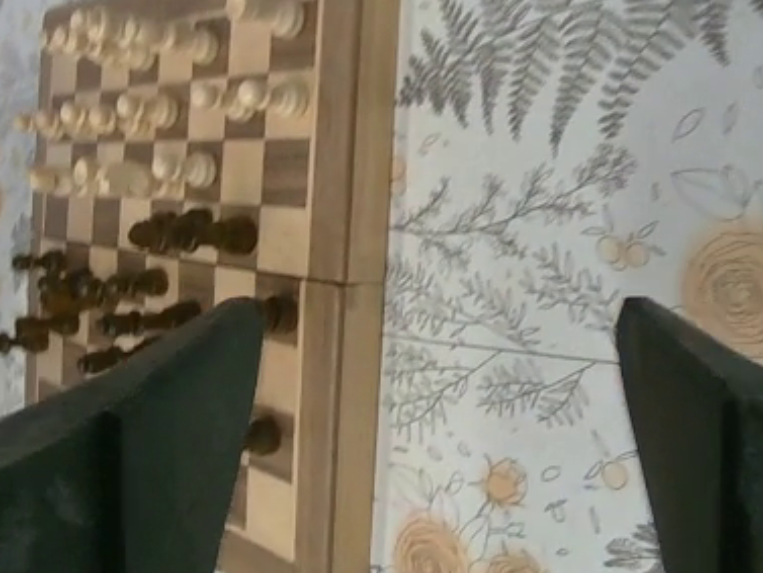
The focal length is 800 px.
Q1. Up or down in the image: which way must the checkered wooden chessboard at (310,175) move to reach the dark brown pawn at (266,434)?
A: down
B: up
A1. A

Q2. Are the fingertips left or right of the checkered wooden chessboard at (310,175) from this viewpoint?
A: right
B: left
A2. A

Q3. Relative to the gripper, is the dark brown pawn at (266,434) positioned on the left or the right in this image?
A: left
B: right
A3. A

